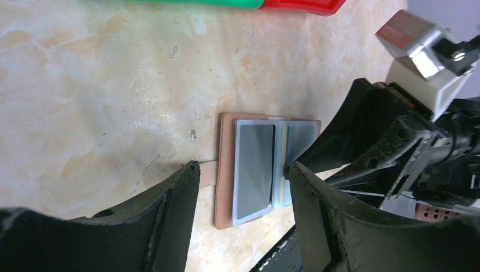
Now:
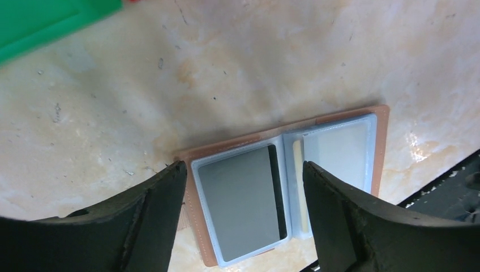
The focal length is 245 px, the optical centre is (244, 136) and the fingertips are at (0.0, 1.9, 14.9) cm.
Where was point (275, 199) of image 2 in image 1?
[270, 168]
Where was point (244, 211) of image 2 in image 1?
[255, 172]
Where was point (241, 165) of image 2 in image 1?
[259, 133]
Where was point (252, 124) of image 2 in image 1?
[267, 108]
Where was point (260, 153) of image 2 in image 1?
[269, 128]
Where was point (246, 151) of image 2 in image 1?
[264, 124]
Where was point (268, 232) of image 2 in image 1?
[264, 196]
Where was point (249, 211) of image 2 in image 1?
[258, 173]
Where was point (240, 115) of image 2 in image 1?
[263, 100]
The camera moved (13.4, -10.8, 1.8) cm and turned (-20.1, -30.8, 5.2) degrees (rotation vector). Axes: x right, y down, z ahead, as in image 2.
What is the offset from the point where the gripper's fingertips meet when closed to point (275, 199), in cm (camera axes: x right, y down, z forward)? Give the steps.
Match in image 1: (270, 168)
Lens distortion: small
With the camera's turn undone = (270, 168) rotated by (20.1, 30.8, -5.2) degrees = (431, 65)
Disparity in x = 431 - 275 = 156 px
Pixels from centre = 431 - 244 = 187 px
Depth = (focal length * move right - pixels from centre * move ahead) / disparity = (245 * 13.4 - 187 * 1.8) / 156 = (3283 - 336.6) / 156 = 2946.4 / 156 = 18.9 cm
Right of the camera = (x - centre x) * depth / focal length = (275 - 244) * 18.9 / 245 = 2.4 cm
Down from the camera = (y - centre y) * depth / focal length = (199 - 136) * 18.9 / 245 = 4.9 cm
From the fingertips = (right, down, depth) - fingertips = (2.4, 4.9, 18.9) - (0.0, 1.9, 14.9) = (2.4, 3.0, 4.0) cm
Between the fingers? no
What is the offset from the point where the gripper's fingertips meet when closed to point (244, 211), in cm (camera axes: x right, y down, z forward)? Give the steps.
Match in image 1: (255, 172)
Lens distortion: small
With the camera's turn undone = (255, 172) rotated by (20.1, 30.8, -5.2) degrees = (408, 73)
Disparity in x = 408 - 244 = 164 px
Pixels from centre = 408 - 244 = 164 px
Depth = (focal length * move right - pixels from centre * move ahead) / disparity = (245 * 13.4 - 164 * 1.8) / 164 = (3283 - 295.2) / 164 = 2987.8 / 164 = 18.2 cm
Right of the camera = (x - centre x) * depth / focal length = (244 - 244) * 18.2 / 245 = 0.0 cm
Down from the camera = (y - centre y) * depth / focal length = (211 - 136) * 18.2 / 245 = 5.6 cm
From the fingertips = (right, down, depth) - fingertips = (0.0, 5.6, 18.2) - (0.0, 1.9, 14.9) = (0.0, 3.7, 3.3) cm
Between the fingers? no
